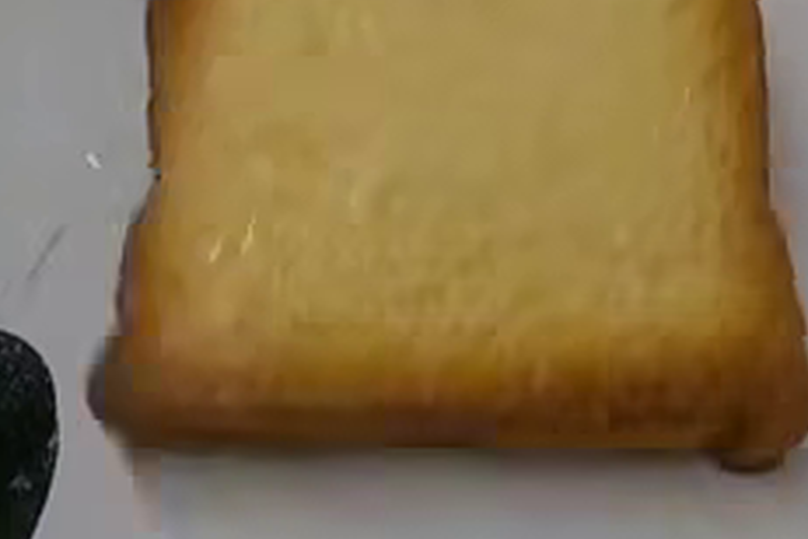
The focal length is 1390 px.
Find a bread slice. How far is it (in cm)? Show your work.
Position in the image: (459, 208)
Endpoints: (155, 79), (764, 101)
Span in pixels = sqrt((764 - 155)^2 + (101 - 79)^2) = 609 px
Actual span ≈ 11.1 cm
Depth = focal length * actual span / span in pixels = 1390 * 11.1 / 609 = 25.3 cm
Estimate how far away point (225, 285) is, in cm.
22.9
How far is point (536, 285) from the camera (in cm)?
22.6
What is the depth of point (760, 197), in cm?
23.9
